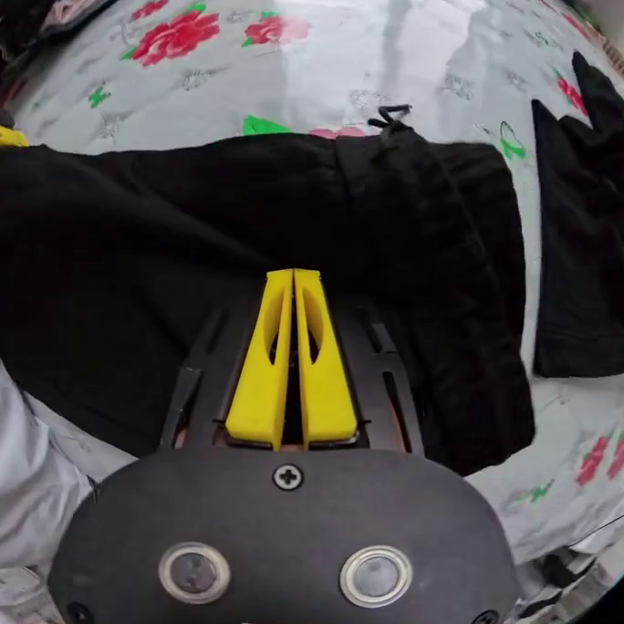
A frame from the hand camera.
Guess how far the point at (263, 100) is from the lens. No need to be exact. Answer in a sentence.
The picture puts the point at (263, 100) at a depth of 20 cm.
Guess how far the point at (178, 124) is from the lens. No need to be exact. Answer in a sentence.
The picture puts the point at (178, 124) at a depth of 20 cm.
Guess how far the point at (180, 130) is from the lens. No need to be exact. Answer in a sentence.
The picture puts the point at (180, 130) at a depth of 20 cm.
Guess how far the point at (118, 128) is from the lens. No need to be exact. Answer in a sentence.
The picture puts the point at (118, 128) at a depth of 20 cm.
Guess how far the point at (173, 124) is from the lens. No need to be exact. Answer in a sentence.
The picture puts the point at (173, 124) at a depth of 20 cm.
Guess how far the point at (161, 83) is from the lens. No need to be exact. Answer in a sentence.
The picture puts the point at (161, 83) at a depth of 19 cm.
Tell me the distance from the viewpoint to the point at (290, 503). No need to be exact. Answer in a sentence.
The depth of the point at (290, 503) is 4 cm.
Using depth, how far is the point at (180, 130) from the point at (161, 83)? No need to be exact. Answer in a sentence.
The estimated distance from the point at (161, 83) to the point at (180, 130) is 10 cm.
